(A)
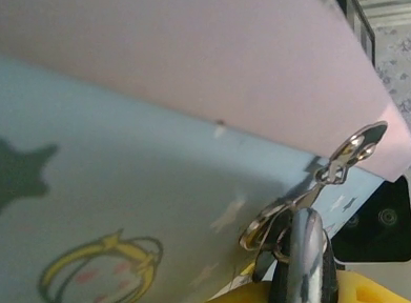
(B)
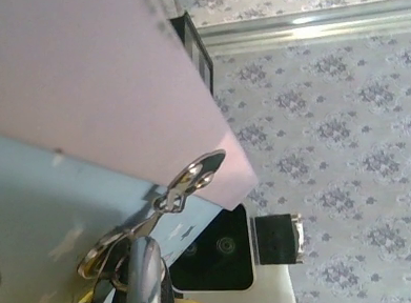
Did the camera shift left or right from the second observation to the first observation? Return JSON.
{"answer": "left"}
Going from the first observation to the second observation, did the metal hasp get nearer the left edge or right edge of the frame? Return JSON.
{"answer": "left edge"}
